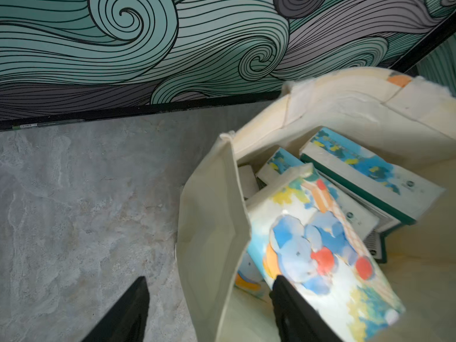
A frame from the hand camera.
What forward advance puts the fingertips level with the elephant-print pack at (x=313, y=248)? 0.062 meters.
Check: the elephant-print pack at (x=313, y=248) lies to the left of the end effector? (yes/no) No.
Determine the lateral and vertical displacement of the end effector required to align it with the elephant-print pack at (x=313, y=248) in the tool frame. Right by 0.090 meters, down by 0.048 meters.
